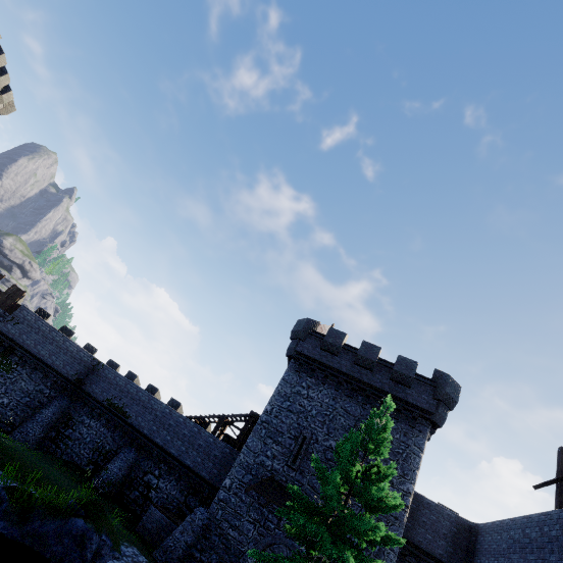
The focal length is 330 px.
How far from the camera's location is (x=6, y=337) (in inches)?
1043

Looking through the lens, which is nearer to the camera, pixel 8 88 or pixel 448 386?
pixel 448 386

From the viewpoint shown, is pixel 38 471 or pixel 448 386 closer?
pixel 38 471

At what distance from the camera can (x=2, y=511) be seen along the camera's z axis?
953cm

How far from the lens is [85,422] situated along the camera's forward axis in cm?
2682

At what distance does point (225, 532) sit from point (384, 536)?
11.0 meters

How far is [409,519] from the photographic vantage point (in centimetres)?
2016

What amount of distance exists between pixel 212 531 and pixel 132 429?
11.0m

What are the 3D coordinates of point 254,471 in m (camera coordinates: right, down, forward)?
(-1.69, 11.67, 20.30)

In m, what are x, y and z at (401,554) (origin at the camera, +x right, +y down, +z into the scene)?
(6.86, 15.70, 19.50)

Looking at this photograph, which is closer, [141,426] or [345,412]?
[345,412]

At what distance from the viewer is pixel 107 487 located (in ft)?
74.3

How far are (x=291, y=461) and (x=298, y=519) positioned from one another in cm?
999

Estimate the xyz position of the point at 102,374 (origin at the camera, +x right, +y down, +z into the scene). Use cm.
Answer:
(-1605, 837, 2886)

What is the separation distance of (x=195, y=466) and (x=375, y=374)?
47.3 ft

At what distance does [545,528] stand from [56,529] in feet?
56.5

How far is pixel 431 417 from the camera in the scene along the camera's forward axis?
20.8 meters

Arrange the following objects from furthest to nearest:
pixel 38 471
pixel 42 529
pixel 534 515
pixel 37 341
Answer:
pixel 37 341, pixel 38 471, pixel 534 515, pixel 42 529

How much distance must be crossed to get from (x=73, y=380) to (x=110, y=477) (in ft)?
31.8

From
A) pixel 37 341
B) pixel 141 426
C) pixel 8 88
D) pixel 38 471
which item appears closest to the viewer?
pixel 38 471

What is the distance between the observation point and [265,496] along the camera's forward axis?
62.0 feet

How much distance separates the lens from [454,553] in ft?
62.4

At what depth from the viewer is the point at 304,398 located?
22.8 m
